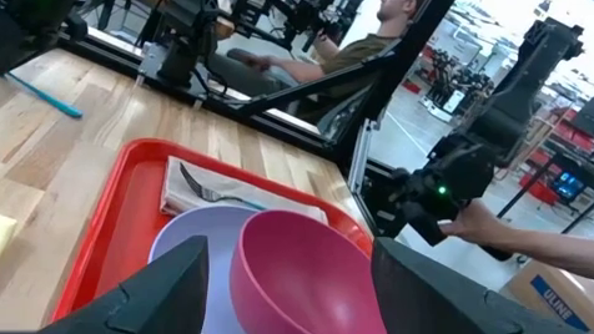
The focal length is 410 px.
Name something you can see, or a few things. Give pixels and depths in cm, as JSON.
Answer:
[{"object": "table", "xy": [33, 160], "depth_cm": 39.3}]

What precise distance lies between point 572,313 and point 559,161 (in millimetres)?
1836

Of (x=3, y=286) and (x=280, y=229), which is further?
(x=280, y=229)

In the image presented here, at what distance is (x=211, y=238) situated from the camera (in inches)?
16.03

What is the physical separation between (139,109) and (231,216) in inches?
11.40

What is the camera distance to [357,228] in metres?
0.596

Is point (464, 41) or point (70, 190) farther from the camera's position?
point (464, 41)

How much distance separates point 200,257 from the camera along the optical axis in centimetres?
9.1

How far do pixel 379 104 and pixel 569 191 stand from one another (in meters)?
3.923

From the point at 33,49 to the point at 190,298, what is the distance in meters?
0.502

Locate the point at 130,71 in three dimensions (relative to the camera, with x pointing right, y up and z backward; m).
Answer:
(-0.296, 0.169, -0.699)

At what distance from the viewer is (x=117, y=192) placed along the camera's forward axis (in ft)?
1.312

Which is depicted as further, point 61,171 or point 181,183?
point 181,183

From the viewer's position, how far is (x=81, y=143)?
46.0 centimetres

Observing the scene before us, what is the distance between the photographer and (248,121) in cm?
78.5

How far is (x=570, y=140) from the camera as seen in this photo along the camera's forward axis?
391.7 cm

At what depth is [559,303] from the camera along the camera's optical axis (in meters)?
2.630

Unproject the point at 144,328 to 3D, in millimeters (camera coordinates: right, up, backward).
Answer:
(-24, -25, -59)
